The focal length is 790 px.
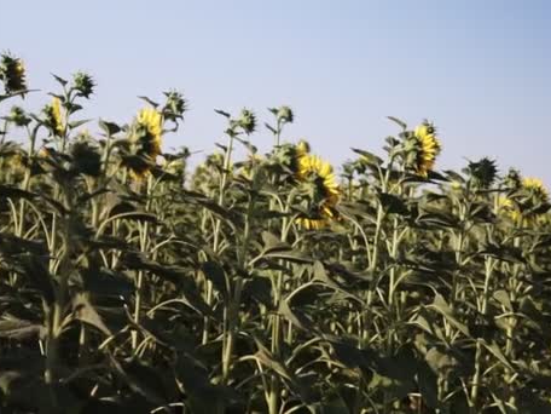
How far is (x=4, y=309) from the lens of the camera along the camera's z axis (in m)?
2.78

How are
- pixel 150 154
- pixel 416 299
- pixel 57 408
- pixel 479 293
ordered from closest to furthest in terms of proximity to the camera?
1. pixel 57 408
2. pixel 150 154
3. pixel 479 293
4. pixel 416 299

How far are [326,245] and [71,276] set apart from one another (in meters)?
2.99

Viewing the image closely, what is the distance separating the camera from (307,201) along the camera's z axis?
11.5 ft

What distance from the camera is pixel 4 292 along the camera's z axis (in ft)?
11.3

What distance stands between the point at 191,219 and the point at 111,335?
3226 mm

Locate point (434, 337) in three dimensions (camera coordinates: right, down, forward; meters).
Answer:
(0.60, 0.49, 2.96)

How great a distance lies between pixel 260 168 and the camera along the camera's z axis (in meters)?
2.62

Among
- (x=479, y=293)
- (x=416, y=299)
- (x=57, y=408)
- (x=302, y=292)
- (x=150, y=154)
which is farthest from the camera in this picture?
(x=416, y=299)

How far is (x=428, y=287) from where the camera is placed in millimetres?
3311

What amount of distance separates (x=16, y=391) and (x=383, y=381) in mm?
1426

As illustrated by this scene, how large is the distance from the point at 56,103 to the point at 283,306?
173cm

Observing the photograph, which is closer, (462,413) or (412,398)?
(462,413)

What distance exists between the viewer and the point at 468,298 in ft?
16.3

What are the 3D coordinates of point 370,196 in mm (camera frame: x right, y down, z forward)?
(731, -79, 6099)

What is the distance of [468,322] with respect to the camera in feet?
11.1

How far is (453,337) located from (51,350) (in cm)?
192

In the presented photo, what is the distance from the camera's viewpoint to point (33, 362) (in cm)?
194

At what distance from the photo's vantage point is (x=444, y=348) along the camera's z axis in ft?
9.68

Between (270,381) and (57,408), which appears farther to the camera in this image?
(270,381)

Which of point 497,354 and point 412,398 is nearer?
point 497,354

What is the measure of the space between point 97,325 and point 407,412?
278cm

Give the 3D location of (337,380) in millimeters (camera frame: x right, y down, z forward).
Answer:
(266, 741, 3386)
